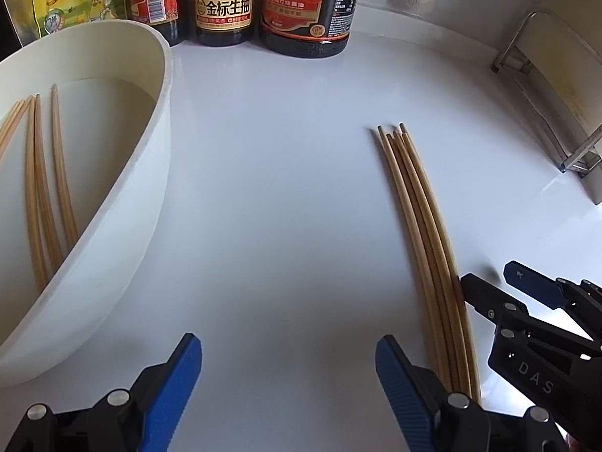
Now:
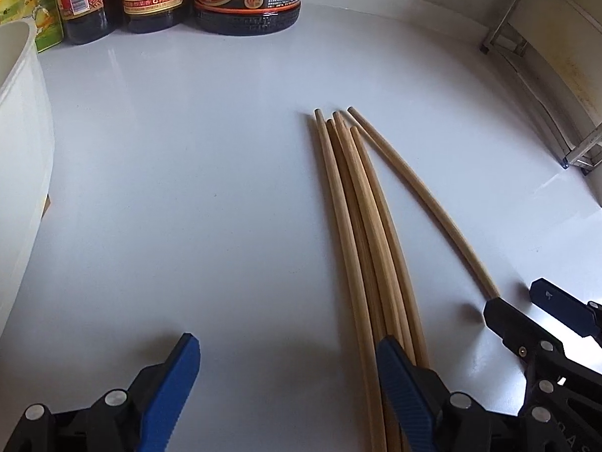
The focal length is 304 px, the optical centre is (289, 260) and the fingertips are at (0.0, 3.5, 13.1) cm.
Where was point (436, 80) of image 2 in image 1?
[457, 100]
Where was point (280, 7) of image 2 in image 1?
[337, 36]
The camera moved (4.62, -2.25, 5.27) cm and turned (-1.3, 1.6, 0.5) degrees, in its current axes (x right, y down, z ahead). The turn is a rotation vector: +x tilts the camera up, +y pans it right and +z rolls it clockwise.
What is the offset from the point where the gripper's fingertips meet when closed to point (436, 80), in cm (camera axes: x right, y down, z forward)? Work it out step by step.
Same point in image 1: (457, 100)
Lens distortion: too large to triangulate
Depth ≈ 22.3 cm
Right of the camera ≈ 13.9 cm
Down from the camera ≈ -16.9 cm
Offset = (right, down, depth) - fingertips = (13.9, -16.9, 22.3) - (0.0, 3.5, 13.1) = (13.9, -20.4, 9.2) cm
Is that point where the fingertips would close? no
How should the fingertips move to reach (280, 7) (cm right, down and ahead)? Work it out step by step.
Same point in image 1: (337, 36)
Lens distortion: too large to triangulate
Depth ≈ 18.8 cm
Right of the camera ≈ -0.7 cm
Down from the camera ≈ -21.0 cm
Offset = (right, down, depth) - fingertips = (-0.7, -21.0, 18.8) - (0.0, 3.5, 13.1) = (-0.7, -24.5, 5.7) cm
Is that point where the fingertips would close? no
